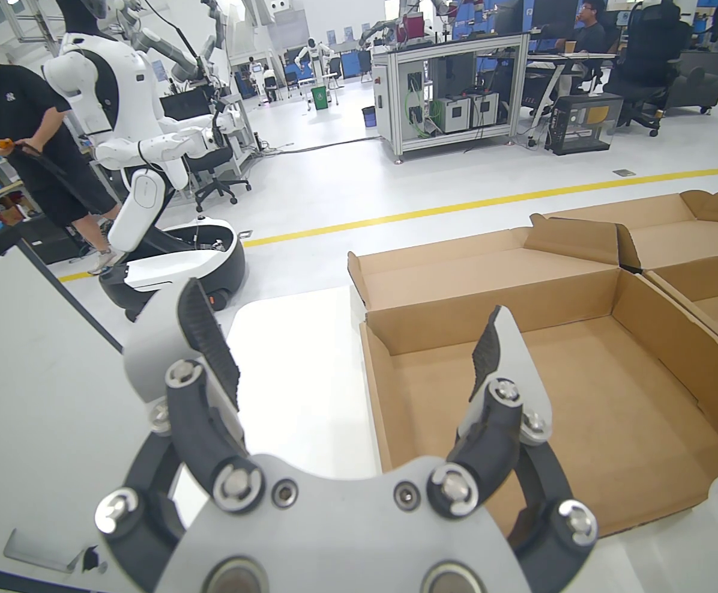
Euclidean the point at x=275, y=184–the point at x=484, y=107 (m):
2.13
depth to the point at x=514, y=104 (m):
2.65
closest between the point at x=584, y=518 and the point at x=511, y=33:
point at x=584, y=518
